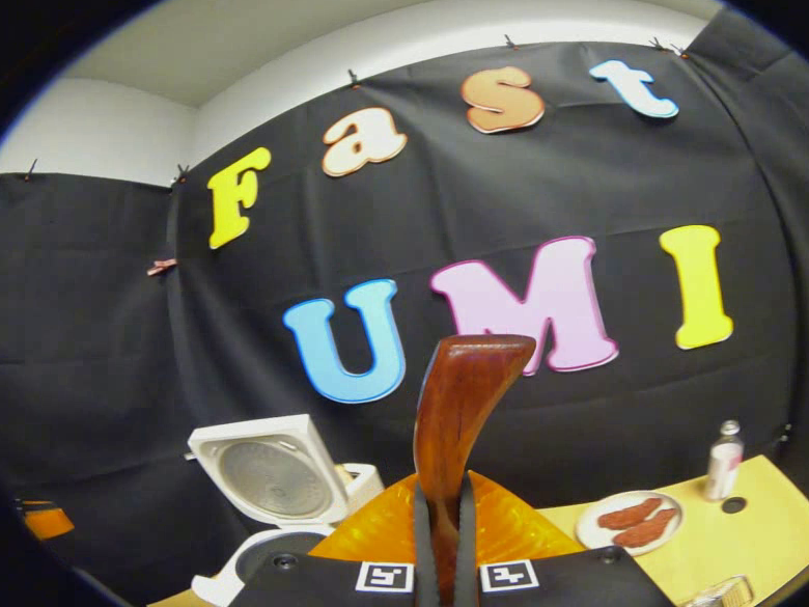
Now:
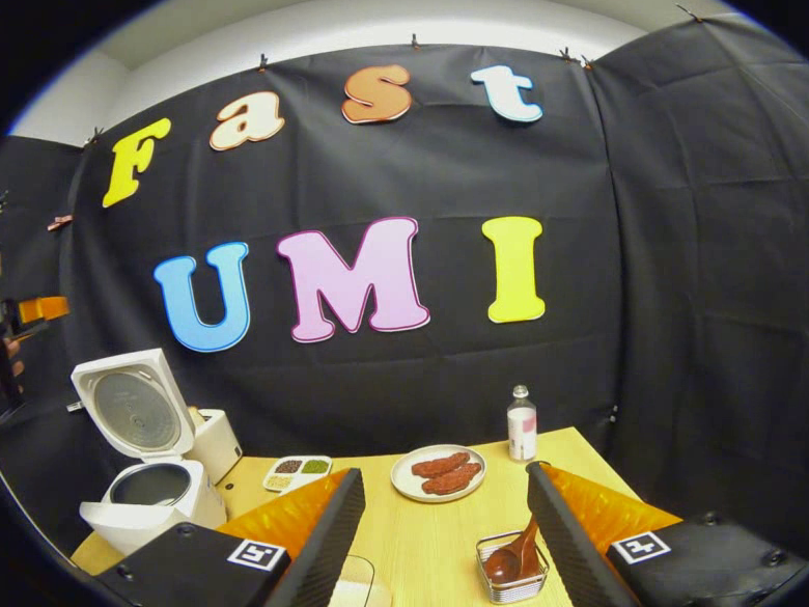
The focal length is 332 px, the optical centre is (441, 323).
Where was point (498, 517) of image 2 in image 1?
[695, 564]
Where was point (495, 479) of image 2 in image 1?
[689, 524]
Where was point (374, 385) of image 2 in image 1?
[557, 431]
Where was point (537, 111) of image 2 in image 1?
[672, 105]
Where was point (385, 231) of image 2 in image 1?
[557, 255]
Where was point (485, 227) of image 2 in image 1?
[664, 240]
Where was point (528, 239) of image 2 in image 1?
[708, 249]
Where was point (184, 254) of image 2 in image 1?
[318, 296]
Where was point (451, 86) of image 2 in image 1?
[576, 85]
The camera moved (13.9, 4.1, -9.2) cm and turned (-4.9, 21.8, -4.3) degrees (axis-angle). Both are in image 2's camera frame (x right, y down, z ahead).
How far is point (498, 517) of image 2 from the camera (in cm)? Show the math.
Match in image 1: (695, 564)
Lens distortion: too large to triangulate
Estimated depth: about 48.1 cm
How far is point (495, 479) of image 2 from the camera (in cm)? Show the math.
Match in image 1: (689, 524)
Lens distortion: too large to triangulate
Estimated depth: about 59.6 cm
